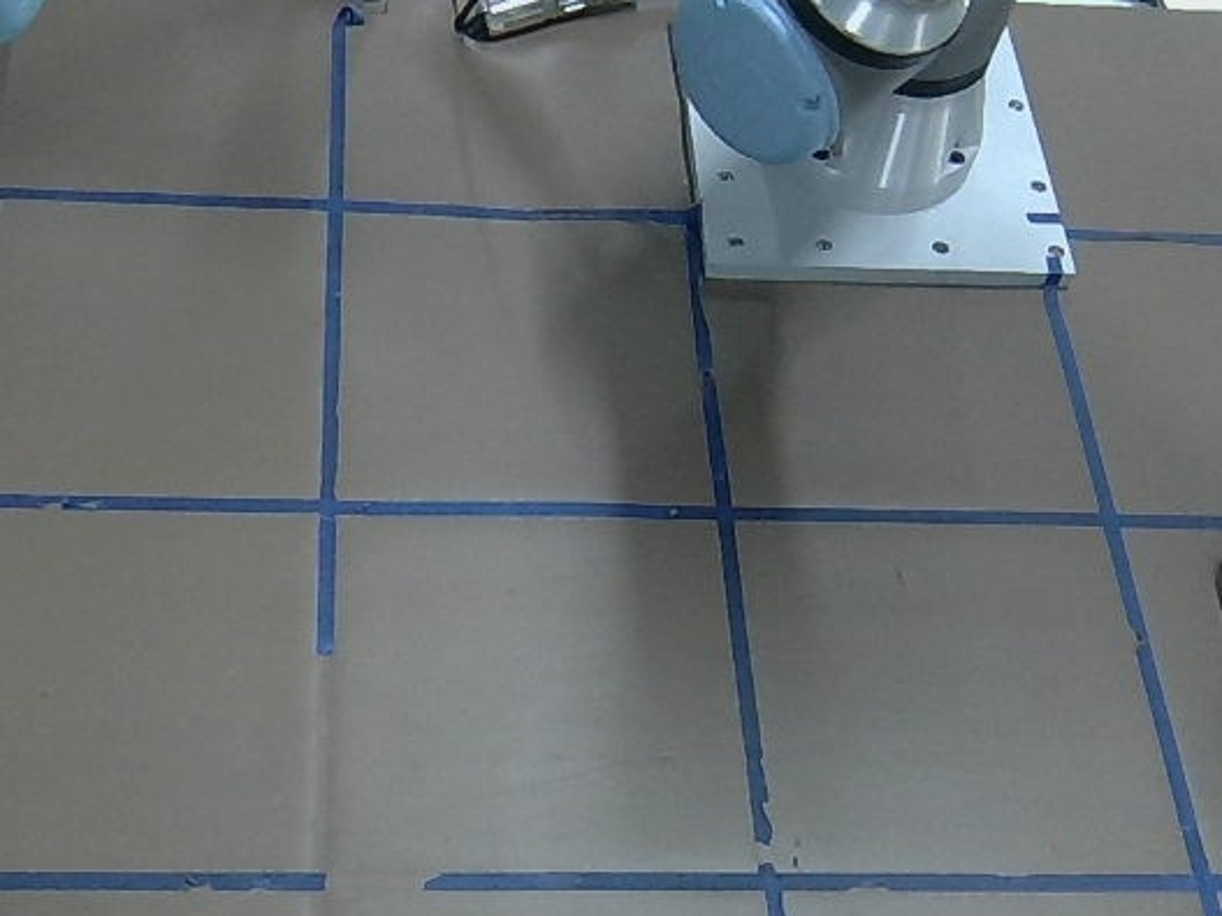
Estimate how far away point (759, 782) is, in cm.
89.7
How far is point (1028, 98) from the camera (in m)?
1.167
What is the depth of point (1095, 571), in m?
0.977
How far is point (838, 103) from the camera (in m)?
0.899
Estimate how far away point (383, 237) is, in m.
1.083
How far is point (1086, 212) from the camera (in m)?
1.121
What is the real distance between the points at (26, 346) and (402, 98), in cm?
33.3
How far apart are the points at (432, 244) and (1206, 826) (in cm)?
59.8
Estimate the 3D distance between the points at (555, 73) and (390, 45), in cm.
12.1
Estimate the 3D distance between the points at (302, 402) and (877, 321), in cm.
38.4
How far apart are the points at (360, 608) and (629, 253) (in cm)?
32.9
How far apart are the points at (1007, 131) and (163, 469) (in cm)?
64.3
